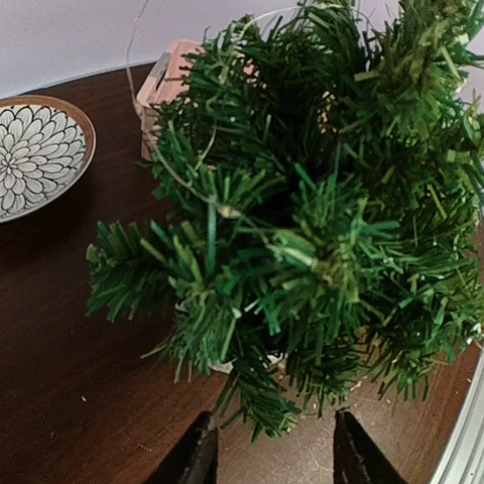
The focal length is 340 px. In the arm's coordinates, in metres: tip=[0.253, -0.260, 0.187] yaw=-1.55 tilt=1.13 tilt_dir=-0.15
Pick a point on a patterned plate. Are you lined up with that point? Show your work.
Patterned plate: at (16, 151)
Spot straight below the gripper: (197, 457)
Offset right in the image: about -0.260 m
Offset up in the image: about 0.256 m
Image right, in the arm's axes = (cos(yaw), sin(yaw)) = (cos(-1.55), sin(-1.55)) = (0.021, -1.000)
Image up, in the arm's axes = (-sin(yaw), cos(yaw)) = (1.000, 0.021)
Move = offset right * image right + offset up * image up = -0.260 * (0.021, -1.000) + 0.256 * (1.000, 0.021) = (0.251, 0.265) m
Goal = tip + move = (0.253, -0.260) + (0.251, 0.265) = (0.504, 0.005) m
Length of the move = sqrt(0.251^2 + 0.265^2) = 0.365 m
Lined up (within 0.02 m)? 0.365 >= 0.02, so no
